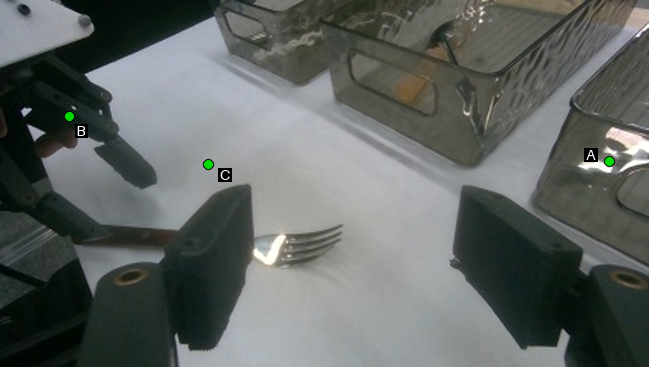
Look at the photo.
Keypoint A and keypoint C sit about 26.9 cm from each other.
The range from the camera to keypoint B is 20.9 cm.
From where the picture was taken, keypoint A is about 15.6 cm away.
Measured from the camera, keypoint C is 28.8 cm away.
